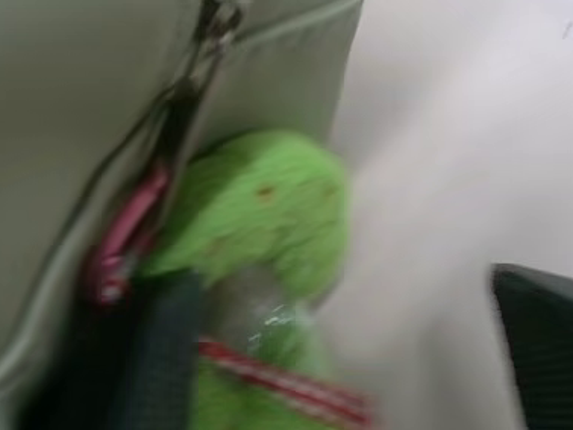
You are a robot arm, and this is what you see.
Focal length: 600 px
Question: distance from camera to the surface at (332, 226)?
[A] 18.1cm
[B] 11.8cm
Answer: [B]

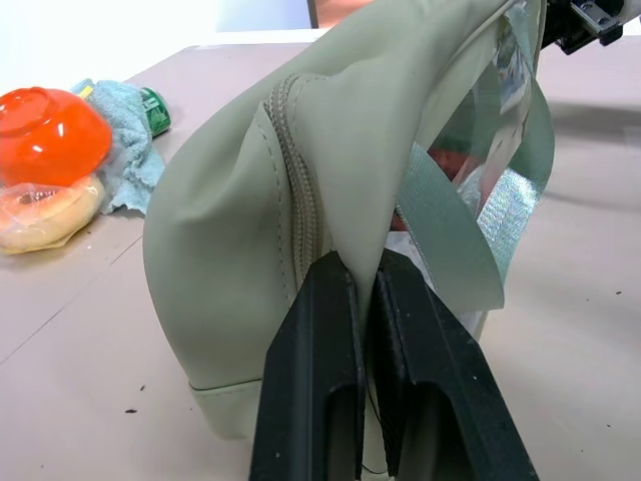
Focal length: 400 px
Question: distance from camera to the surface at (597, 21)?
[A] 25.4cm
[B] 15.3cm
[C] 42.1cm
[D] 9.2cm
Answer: [A]

